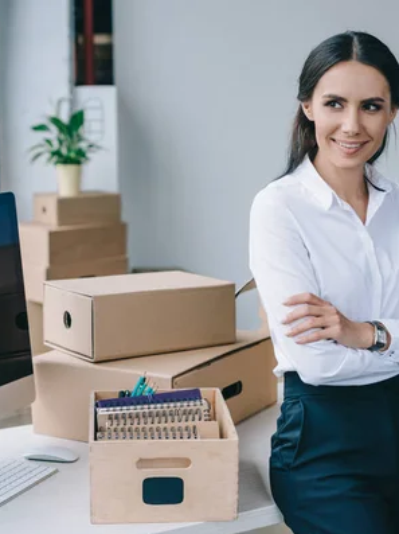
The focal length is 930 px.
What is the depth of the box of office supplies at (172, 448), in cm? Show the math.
Edge pixels: (89, 455), (238, 455)
Real size ≈ 24.6 cm
Size in pixels = 238 − 89 = 149 px
Depth = focal length × real size ÷ size in pixels = 930 × 24.6 ÷ 149 = 153.5 cm
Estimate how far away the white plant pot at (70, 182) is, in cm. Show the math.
Edge pixels: (68, 164), (68, 197)
Real size ≈ 16.3 cm
Size in pixels = 197 − 164 = 33 px
Depth = focal length × real size ÷ size in pixels = 930 × 16.3 ÷ 33 = 459.4 cm
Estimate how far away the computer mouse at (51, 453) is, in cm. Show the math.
Edge pixels: (25, 453), (79, 456)
Real size ≈ 10.4 cm
Size in pixels = √((79 − 25)² + (456 − 453)²) = 54 px
Depth = focal length × real size ÷ size in pixels = 930 × 10.4 ÷ 54 = 179.1 cm
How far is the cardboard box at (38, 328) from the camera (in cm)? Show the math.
Edge pixels: (32, 301), (41, 354)
Real size ≈ 24.7 cm
Size in pixels = √((41 − 32)² + (354 − 301)²) = 54 px
Depth = focal length × real size ÷ size in pixels = 930 × 24.7 ÷ 54 = 425.4 cm
